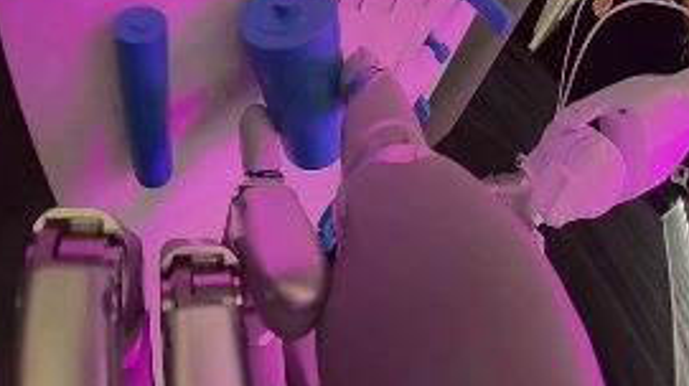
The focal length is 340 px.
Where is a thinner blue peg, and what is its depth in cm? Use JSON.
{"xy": [143, 92], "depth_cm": 8.3}
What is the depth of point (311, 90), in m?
0.114
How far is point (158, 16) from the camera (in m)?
0.079
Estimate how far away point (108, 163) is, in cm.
10.3
